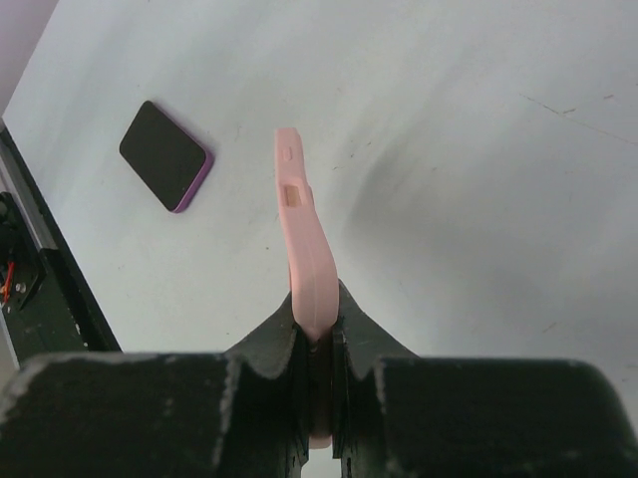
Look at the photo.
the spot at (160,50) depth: 0.45 metres.
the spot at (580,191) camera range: 0.22 metres.
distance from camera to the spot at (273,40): 0.36 metres.
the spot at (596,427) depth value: 0.03 metres.
